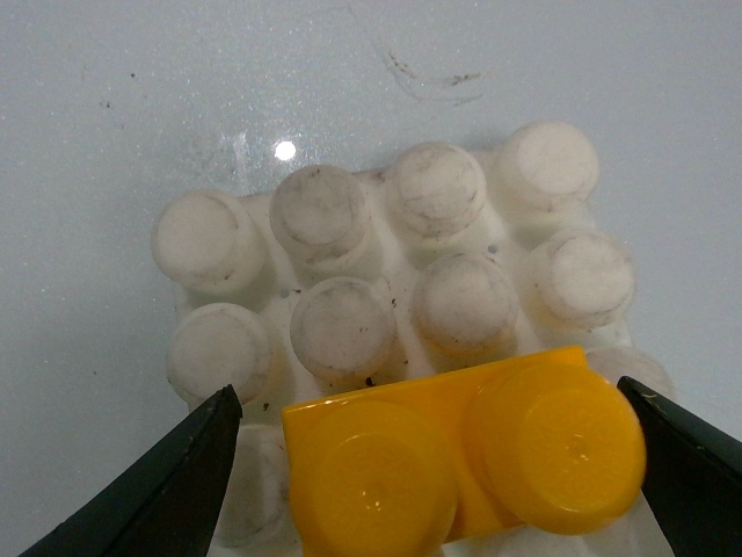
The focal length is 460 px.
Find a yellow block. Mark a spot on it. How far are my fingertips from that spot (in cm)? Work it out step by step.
Where the fingertips would meet: pixel (411, 382), depth ≈ 10.2 cm
Yellow block: pixel (464, 458), depth ≈ 8.6 cm
Ahead = object depth − fingertip depth = 8.6 − 10.2 = -1.6 cm
Right of the fingertips ≈ 0.9 cm
Down from the fingertips ≈ 1.1 cm
Straight-line distance = √(ahead² + right² + down²) = √((-1.6)² + 0.9² + 1.1²) = 2.1 cm
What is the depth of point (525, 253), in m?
0.125
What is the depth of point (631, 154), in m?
0.151
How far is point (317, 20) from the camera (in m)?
0.165
